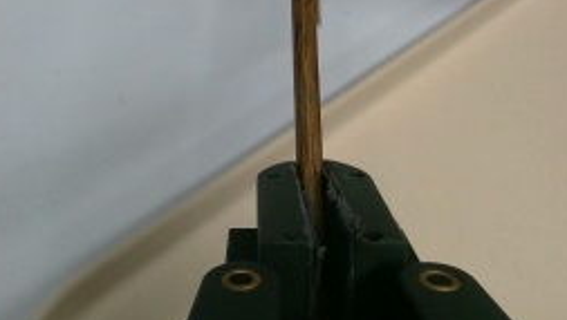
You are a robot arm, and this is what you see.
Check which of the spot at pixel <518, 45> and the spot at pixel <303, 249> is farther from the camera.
spot at pixel <518, 45>

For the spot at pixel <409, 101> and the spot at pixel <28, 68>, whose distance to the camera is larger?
spot at pixel <409, 101>

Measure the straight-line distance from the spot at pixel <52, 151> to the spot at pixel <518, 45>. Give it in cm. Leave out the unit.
21.3

